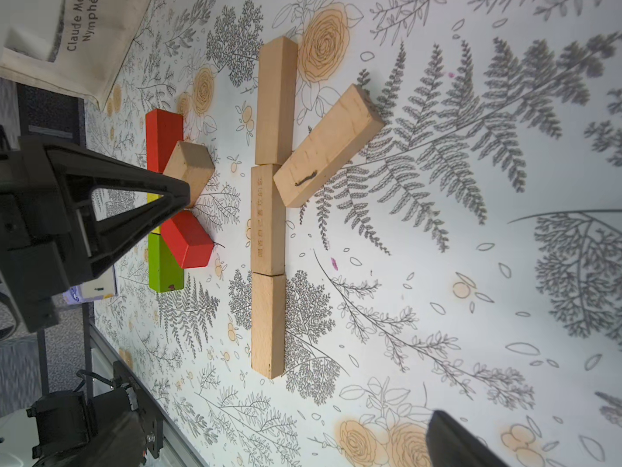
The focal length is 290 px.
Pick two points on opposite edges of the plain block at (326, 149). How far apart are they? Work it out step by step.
True size ≈ 2.8 cm
Endpoints: (309, 134), (343, 165)
Size in pixels = √((343 - 309)² + (165 - 134)²) = 46 px
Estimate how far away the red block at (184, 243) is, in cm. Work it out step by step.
True size ≈ 3.9 cm
Endpoints: (171, 252), (205, 231)
Size in pixels = √((205 - 171)² + (252 - 231)²) = 40 px
Depth = focal length · true size / size in pixels = 290 · 3.9 / 40 = 28.3 cm
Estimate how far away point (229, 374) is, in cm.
29.1
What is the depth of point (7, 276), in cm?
12.4
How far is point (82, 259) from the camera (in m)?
0.15
